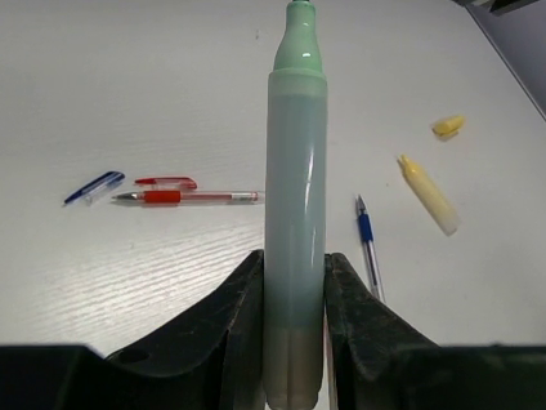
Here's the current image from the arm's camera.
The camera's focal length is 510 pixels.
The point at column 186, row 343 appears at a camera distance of 82 millimeters.
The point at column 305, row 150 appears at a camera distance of 117 millimeters.
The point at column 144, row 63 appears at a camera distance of 498 millimeters.
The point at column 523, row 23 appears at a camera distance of 821 millimeters.
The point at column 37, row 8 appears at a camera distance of 480 millimeters.
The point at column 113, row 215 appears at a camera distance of 408 millimeters.
